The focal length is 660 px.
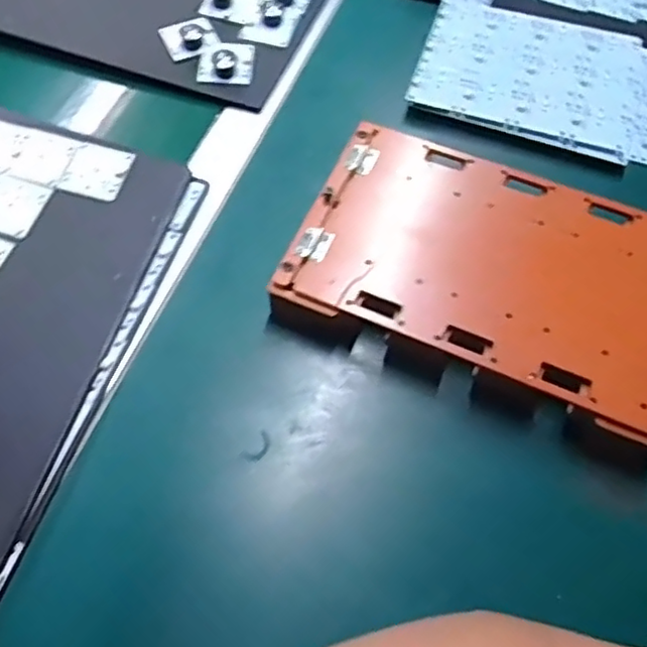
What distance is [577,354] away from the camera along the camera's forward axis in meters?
0.42

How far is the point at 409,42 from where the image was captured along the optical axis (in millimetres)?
578

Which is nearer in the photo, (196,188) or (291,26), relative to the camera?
(196,188)

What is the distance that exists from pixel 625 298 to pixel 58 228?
38.9 cm

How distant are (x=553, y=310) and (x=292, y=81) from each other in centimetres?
29.8

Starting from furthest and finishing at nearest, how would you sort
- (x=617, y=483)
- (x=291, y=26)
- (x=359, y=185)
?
(x=291, y=26) > (x=359, y=185) > (x=617, y=483)

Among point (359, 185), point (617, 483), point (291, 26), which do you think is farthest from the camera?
point (291, 26)

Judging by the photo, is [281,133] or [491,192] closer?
[491,192]

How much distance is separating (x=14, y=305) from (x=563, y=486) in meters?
0.38

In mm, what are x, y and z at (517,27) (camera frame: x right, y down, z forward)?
(172, -264, 583)

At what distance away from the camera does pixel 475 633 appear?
307 mm

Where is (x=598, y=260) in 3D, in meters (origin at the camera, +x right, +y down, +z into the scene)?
(0.181, -0.043, 0.449)

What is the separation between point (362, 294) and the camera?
0.44 meters

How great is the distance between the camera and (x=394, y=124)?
548 mm

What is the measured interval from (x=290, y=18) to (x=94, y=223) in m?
0.28

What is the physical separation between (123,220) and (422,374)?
24.5 centimetres

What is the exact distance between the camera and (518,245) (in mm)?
458

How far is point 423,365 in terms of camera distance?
0.46m

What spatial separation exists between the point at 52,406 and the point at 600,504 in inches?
13.80

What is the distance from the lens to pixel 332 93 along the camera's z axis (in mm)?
564

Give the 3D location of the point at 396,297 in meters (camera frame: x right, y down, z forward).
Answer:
(0.047, -0.018, 0.435)

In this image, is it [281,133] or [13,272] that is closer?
[13,272]

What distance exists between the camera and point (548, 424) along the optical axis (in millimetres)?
444
